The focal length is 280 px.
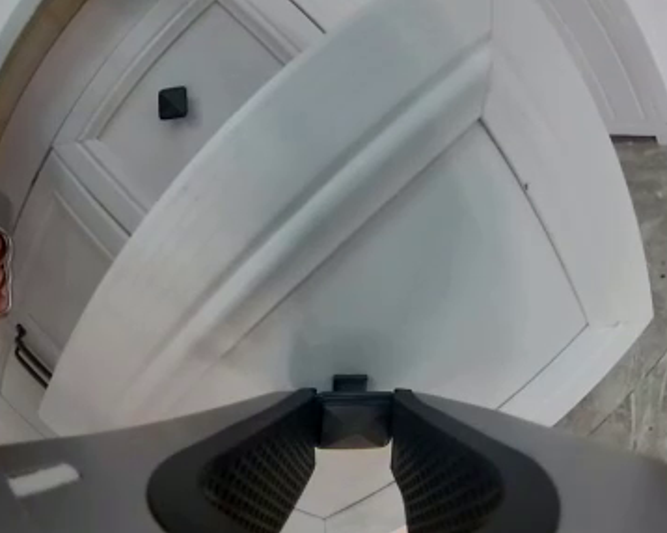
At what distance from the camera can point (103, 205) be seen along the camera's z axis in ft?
0.846

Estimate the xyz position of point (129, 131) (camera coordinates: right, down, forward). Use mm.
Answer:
(-217, -137, 243)

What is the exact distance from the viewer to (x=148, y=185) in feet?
0.864

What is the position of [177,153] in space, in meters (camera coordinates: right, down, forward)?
(-0.162, -0.113, 0.259)

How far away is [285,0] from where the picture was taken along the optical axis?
20.5 centimetres

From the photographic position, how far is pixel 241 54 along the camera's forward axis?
0.755ft

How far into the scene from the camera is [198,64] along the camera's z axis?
0.230m

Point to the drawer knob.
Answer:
(349, 418)

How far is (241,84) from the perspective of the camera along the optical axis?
241mm

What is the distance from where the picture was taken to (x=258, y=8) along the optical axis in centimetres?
20.8

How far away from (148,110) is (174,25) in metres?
0.092

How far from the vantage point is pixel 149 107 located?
24.0cm
